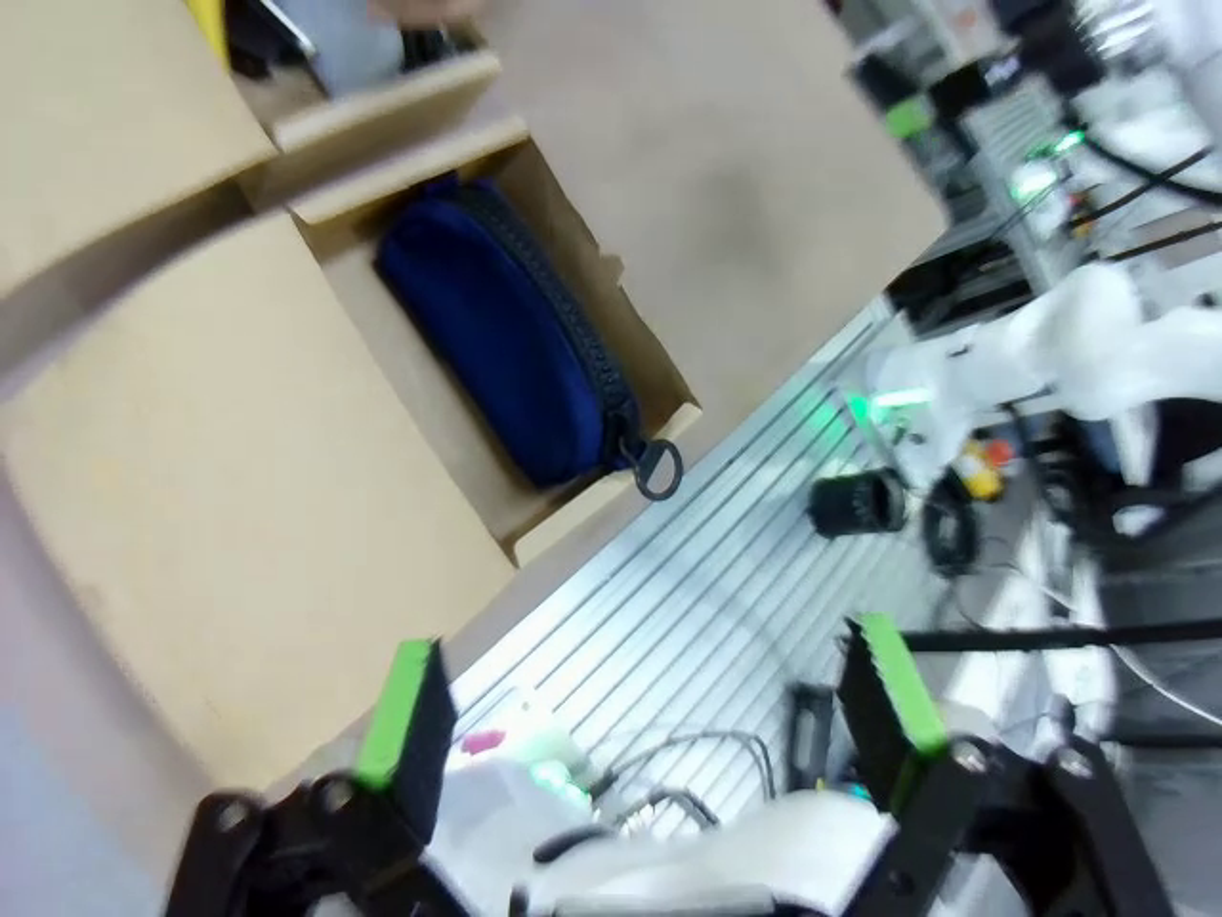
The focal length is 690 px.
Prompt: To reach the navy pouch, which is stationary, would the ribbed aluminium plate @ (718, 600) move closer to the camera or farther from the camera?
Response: closer

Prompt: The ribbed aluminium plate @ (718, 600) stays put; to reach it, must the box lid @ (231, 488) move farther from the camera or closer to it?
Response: farther

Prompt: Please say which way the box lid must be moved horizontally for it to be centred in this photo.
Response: right

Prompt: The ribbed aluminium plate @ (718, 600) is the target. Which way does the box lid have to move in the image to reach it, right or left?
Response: right

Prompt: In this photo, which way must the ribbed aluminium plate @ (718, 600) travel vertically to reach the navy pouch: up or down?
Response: up

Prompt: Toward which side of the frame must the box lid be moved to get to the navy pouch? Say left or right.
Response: right

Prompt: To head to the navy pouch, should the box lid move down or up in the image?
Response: up

